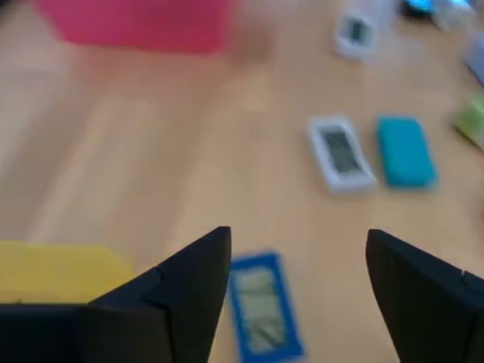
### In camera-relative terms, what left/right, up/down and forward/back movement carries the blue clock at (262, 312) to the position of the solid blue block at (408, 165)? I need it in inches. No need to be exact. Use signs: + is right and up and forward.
(+4, +3, +2)

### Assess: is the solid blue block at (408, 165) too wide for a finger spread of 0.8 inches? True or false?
True

